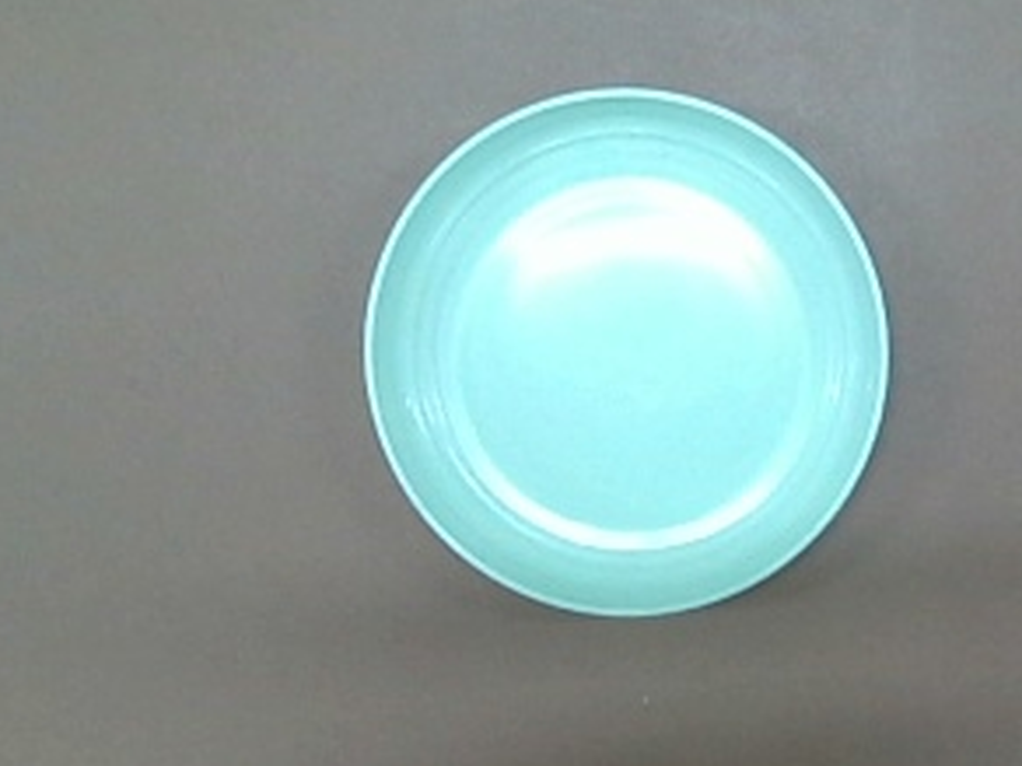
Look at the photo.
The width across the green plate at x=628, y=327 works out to 197mm.
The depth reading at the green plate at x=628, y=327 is 527mm.
